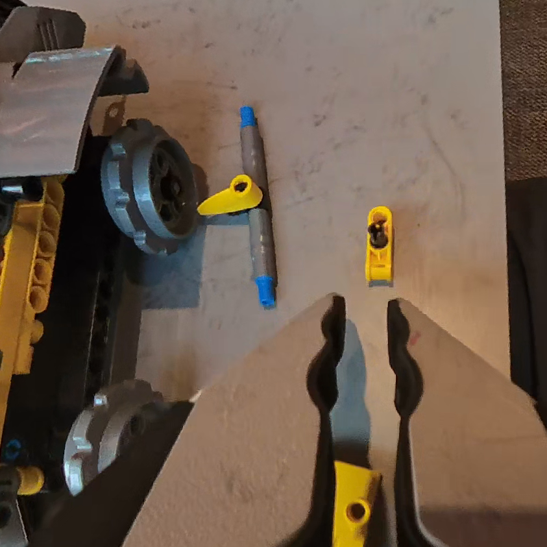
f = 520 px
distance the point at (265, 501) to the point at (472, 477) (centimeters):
3.1
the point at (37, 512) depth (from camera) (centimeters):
17.1
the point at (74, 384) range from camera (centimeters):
15.9
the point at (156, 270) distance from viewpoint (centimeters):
19.2
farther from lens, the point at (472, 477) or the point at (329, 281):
point at (329, 281)
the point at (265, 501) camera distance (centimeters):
7.4
